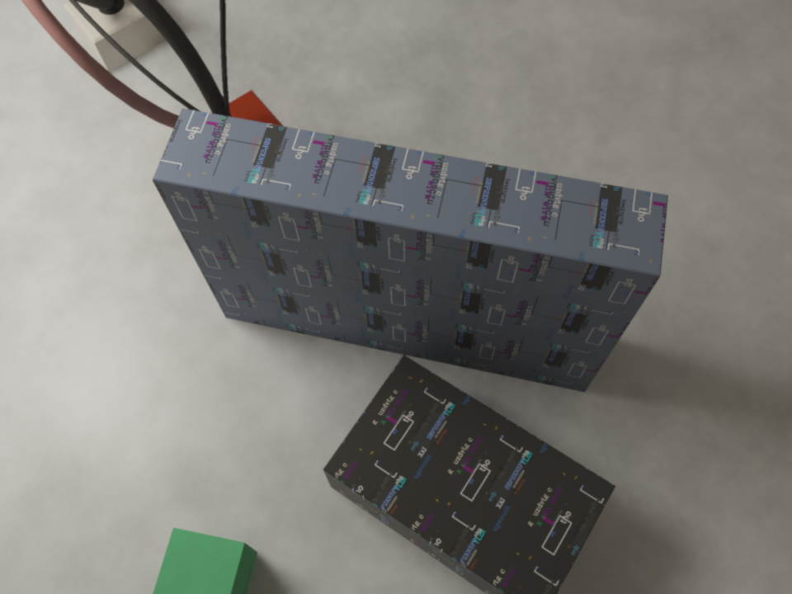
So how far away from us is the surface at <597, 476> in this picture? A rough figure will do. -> Approximately 53 cm
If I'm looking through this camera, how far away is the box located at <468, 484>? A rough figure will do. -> Approximately 53 cm
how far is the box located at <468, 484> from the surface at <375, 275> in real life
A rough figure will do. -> Approximately 15 cm
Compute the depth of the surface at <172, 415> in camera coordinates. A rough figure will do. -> Approximately 61 cm
